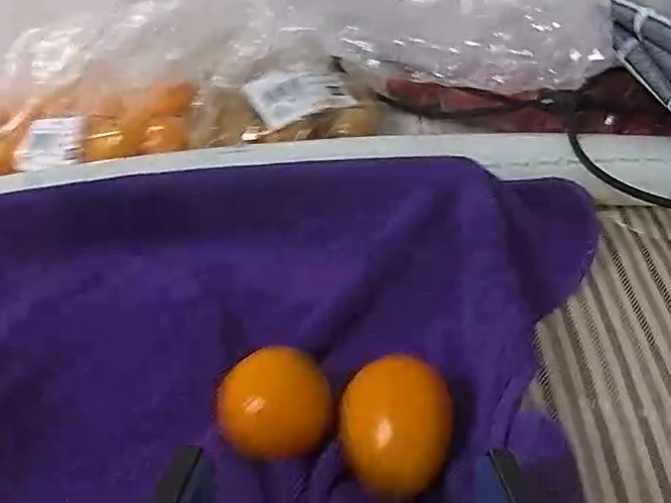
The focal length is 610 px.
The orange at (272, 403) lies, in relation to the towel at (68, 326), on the right side of it in the image.
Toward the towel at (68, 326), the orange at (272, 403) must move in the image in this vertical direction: up.
